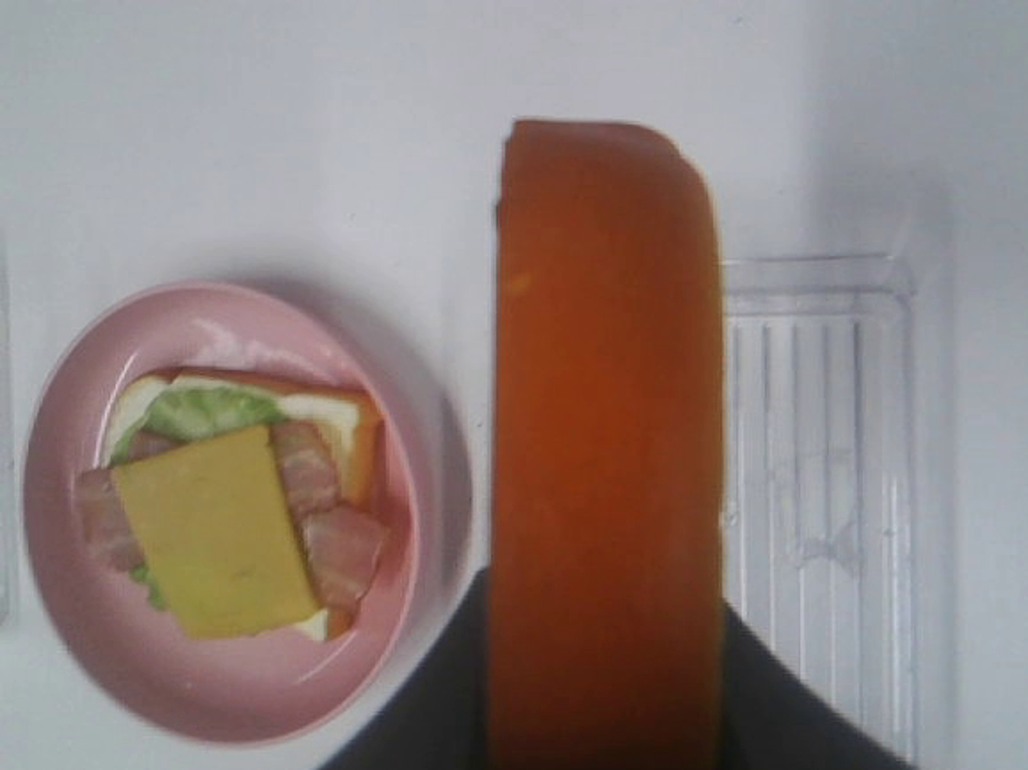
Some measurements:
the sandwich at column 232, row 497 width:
5.5 inches
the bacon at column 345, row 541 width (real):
1.2 inches
